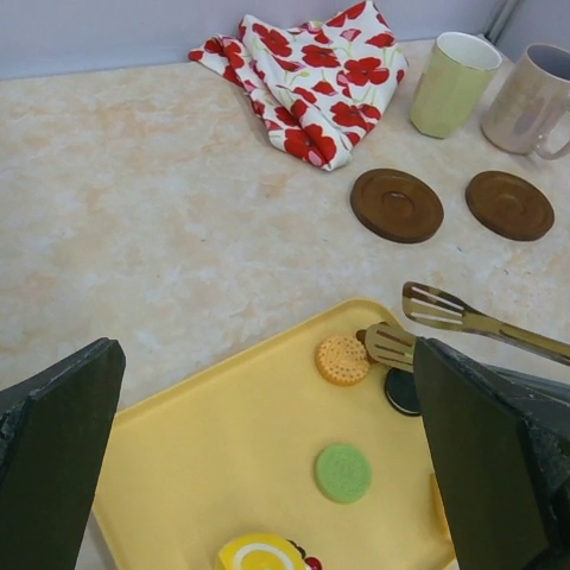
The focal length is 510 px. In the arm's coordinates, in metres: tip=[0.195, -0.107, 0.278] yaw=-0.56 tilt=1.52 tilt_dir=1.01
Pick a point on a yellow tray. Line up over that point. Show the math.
Yellow tray: pixel (214, 445)
Spot straight below the gripper: (206, 541)
Gap right in the picture ~ 0.001 m
Gap up in the picture ~ 0.068 m
Picture right, in the arm's axes = (cos(yaw), sin(yaw)) = (cos(-0.56), sin(-0.56)) = (0.847, -0.531)
Picture up, in the arm's axes = (-sin(yaw), cos(yaw)) = (0.531, 0.847)
Move = gap right * picture right + gap up * picture up = 0.001 * (0.847, -0.531) + 0.068 * (0.531, 0.847) = (0.037, 0.057) m
Goal = tip + move = (0.195, -0.107) + (0.037, 0.057) = (0.232, -0.050) m
Distance to move = sqrt(0.037**2 + 0.057**2) = 0.068 m
Lined up already (within 0.02 m)? 0.068 >= 0.02, so no
